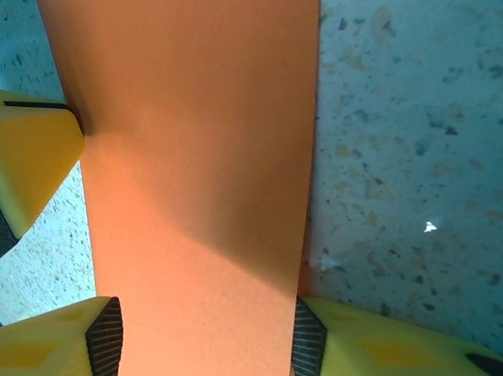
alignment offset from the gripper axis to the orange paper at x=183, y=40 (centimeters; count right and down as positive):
[-1, -6]
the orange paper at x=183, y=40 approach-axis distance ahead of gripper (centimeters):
3
